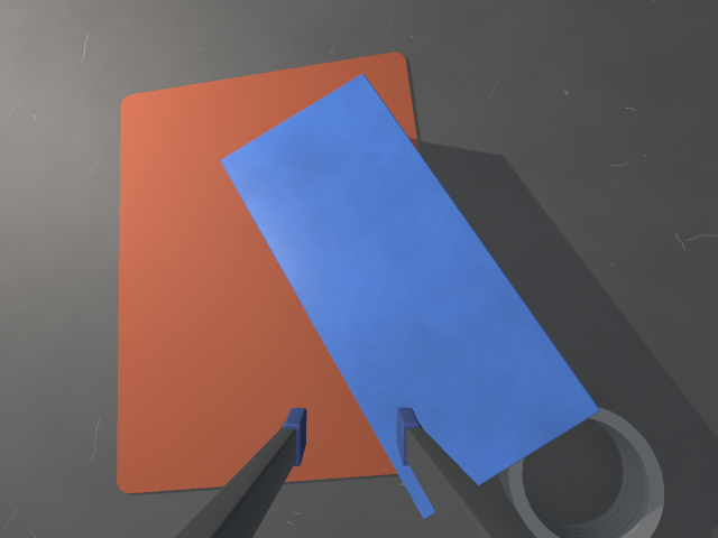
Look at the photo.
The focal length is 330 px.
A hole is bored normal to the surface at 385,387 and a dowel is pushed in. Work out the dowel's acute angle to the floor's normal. 0 degrees
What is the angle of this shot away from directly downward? 10 degrees
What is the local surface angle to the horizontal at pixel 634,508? 90 degrees
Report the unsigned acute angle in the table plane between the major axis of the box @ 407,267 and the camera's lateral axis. 59 degrees
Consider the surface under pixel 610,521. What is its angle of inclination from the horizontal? 90 degrees
